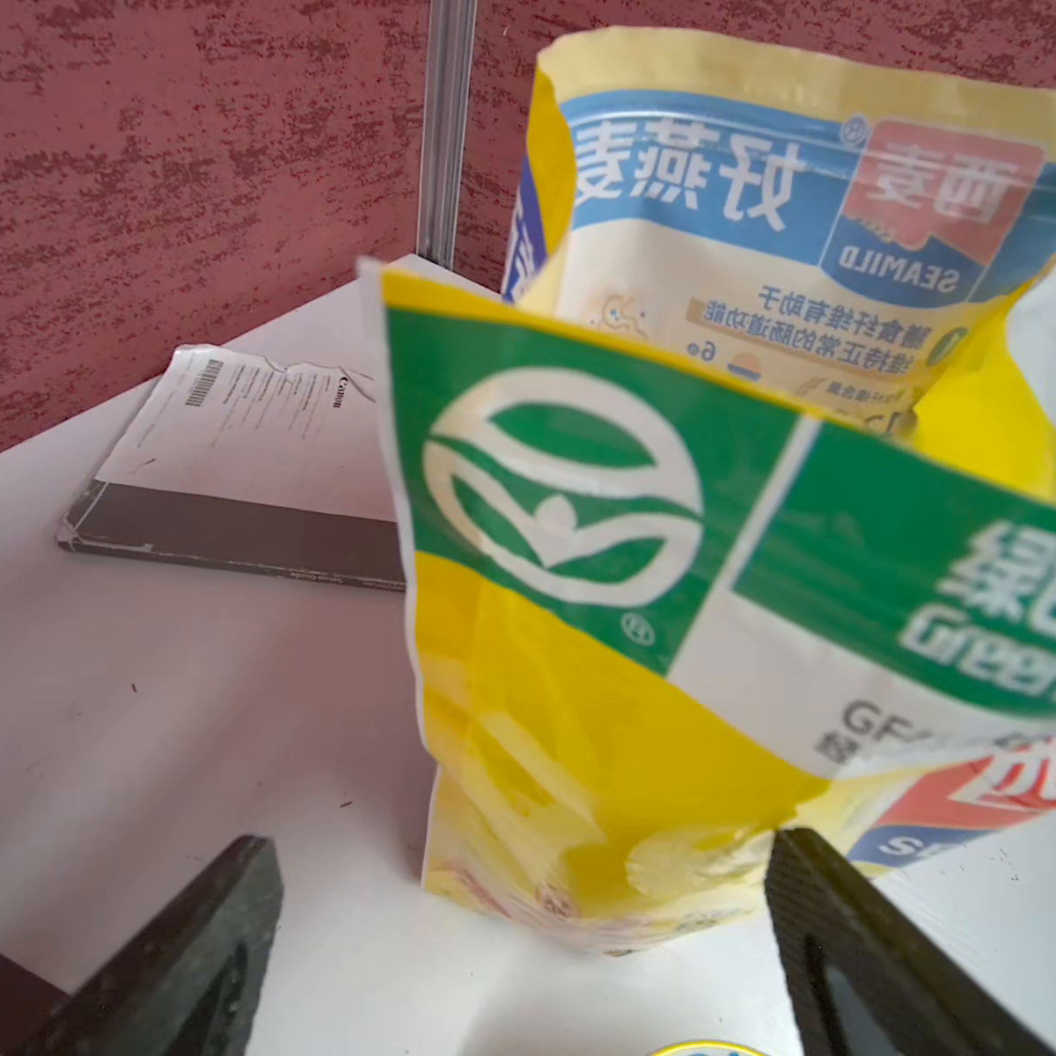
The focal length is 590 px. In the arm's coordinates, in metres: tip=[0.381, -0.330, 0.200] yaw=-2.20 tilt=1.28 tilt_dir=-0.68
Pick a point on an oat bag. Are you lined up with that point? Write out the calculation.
Oat bag: pixel (786, 214)
Going straight down, the gripper lands at: (435, 1043)
Error right in the image ≈ 0.060 m
Error up in the image ≈ 0.135 m
Image right, in the arm's axes = (cos(yaw), sin(yaw)) = (cos(-2.20), sin(-2.20)) = (-0.589, -0.808)
Image up, in the arm's axes = (-sin(yaw), cos(yaw)) = (0.808, -0.589)
Move = error right × image right + error up × image up = 0.060 × (-0.589, -0.808) + 0.135 × (0.808, -0.589) = (0.074, -0.128) m
Target = tip + move = (0.381, -0.330) + (0.074, -0.128) = (0.455, -0.458) m
Distance to move = √(0.074² + (-0.128)²) = 0.148 m
Lined up (within 0.02 m)? 0.148 ≥ 0.02, so no
